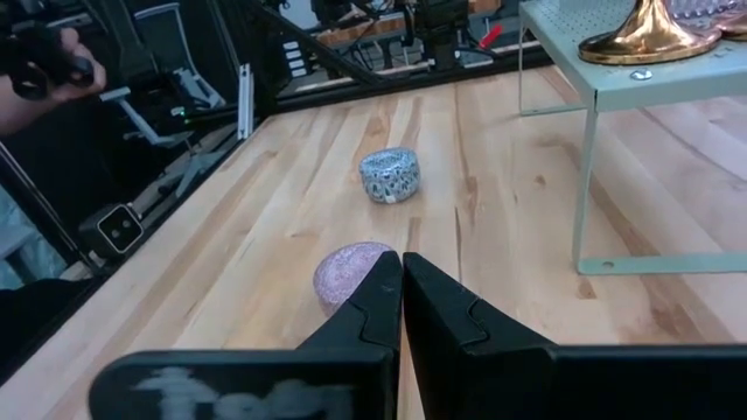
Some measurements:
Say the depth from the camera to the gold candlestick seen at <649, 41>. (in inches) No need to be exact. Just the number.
8

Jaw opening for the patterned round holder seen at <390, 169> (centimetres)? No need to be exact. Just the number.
6

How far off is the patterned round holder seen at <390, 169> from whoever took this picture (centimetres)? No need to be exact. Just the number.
37

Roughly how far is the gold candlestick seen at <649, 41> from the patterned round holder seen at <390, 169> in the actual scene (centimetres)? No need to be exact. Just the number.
22

